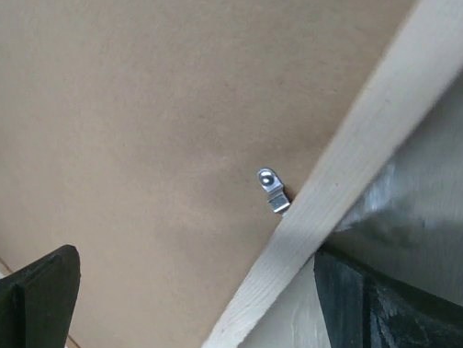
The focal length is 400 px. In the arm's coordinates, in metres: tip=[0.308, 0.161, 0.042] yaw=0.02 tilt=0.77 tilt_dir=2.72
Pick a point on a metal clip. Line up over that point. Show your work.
Metal clip: at (273, 186)
Going straight down, the gripper lands at: (239, 222)
Offset right in the picture ≈ 0.014 m
Offset up in the picture ≈ 0.022 m
Picture right, in the arm's axes = (cos(yaw), sin(yaw)) = (cos(0.02), sin(0.02)) = (1.000, 0.020)
Picture up, in the arm's axes = (-sin(yaw), cos(yaw)) = (-0.020, 1.000)
Move = offset right · picture right + offset up · picture up = 0.014 · (1.000, 0.020) + 0.022 · (-0.020, 1.000) = (0.014, 0.022) m
New position = tip + move = (0.308, 0.161) + (0.014, 0.022) = (0.322, 0.183) m
Distance to move = √(0.014² + 0.022²) = 0.026 m
Lined up before the move (within 0.02 m)? 0.026 ≥ 0.02, so no
